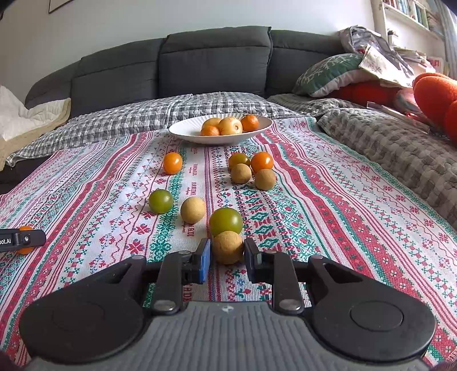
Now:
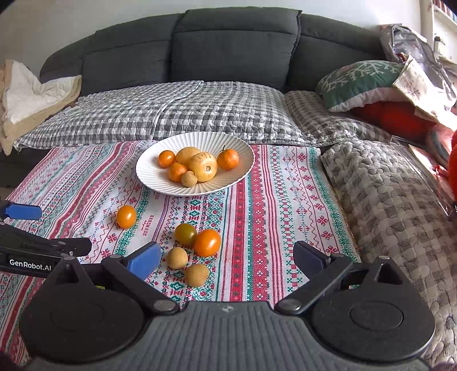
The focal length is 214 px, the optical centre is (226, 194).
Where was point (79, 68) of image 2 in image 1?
[68, 91]
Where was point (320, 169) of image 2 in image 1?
[319, 131]
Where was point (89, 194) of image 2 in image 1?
[119, 161]
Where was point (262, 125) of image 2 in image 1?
[263, 108]
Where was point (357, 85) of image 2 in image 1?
[331, 72]
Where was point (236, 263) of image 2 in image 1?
[292, 172]
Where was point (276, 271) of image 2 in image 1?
[325, 173]
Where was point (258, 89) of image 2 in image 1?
[244, 94]
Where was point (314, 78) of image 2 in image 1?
[290, 82]
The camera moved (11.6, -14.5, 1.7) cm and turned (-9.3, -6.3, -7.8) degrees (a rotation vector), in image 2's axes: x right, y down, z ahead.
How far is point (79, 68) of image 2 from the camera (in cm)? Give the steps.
Same point in image 1: (68, 91)
Lens distortion: too large to triangulate
Depth ≈ 89.1 cm
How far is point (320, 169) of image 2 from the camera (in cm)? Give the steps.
Same point in image 1: (319, 131)
Lens distortion: too large to triangulate
Depth ≈ 41.0 cm
